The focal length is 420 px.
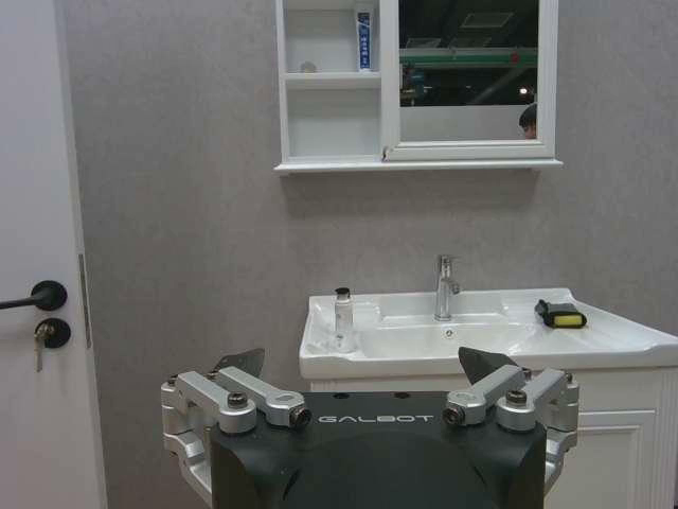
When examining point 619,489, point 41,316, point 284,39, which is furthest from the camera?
point 284,39

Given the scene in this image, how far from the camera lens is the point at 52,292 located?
694 millimetres

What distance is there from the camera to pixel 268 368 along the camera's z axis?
4.334 ft

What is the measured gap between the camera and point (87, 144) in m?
1.229

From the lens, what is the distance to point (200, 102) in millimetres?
1228

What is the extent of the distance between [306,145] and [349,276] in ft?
1.362

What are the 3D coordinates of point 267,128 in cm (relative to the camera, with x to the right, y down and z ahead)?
(-21.9, -39.1, 124.1)

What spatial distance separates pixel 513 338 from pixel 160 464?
1.178 metres

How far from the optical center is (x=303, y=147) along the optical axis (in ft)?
4.087

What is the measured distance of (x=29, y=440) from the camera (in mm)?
723

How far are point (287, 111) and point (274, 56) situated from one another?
206mm

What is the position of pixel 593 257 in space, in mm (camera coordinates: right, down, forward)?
(805, -8, 1316)

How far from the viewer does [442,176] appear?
127.0 centimetres

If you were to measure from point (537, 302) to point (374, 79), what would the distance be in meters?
0.825

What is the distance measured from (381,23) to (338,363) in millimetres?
895

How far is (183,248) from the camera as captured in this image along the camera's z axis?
1.271m

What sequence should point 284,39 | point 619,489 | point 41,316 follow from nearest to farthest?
point 41,316
point 619,489
point 284,39

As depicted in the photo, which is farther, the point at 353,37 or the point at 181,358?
the point at 181,358

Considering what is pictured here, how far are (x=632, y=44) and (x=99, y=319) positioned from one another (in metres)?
1.833

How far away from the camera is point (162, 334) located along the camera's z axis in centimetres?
129.7

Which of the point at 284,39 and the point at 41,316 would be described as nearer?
the point at 41,316

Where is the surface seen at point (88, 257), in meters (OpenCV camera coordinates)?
(-0.748, -0.008, 1.225)

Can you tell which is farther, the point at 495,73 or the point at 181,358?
the point at 181,358
